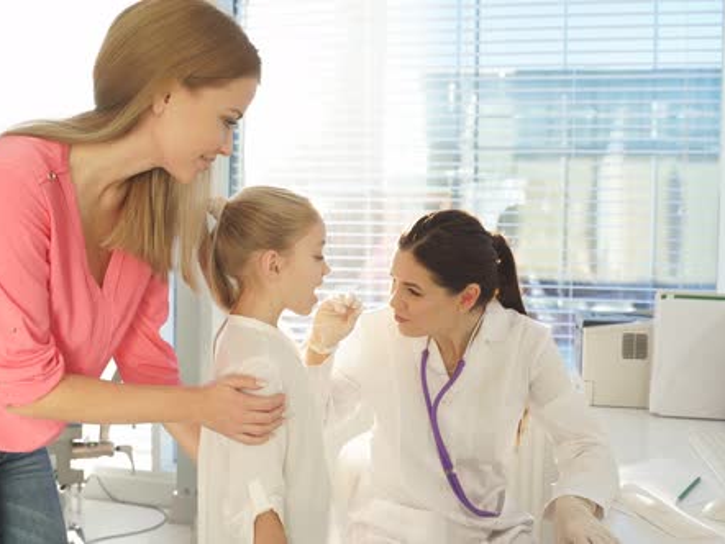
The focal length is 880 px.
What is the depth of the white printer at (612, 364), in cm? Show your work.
Opposite edges: (616, 321), (616, 407)
Actual size ≈ 25.6 cm
Size in pixels = 407 - 321 = 86 px
Distance from the camera = focal length · actual size / size in pixels = 880 · 25.6 / 86 = 262.0 cm
